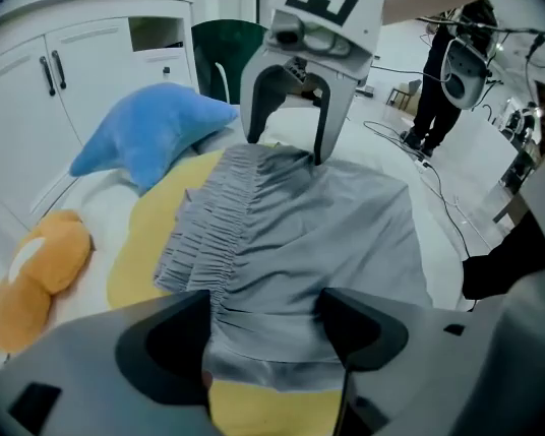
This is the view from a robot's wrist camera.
1. Tell me the distance from the viewpoint to point (359, 244). A rough figure will do.
approx. 120 millimetres
2. If I'm looking through this camera, how far away is the yellow cushion @ (150, 250)? A rough figure will do.
approx. 138 millimetres
3. From where the camera stands, is point (347, 251) or the blue plush @ (155, 138) closer?
point (347, 251)
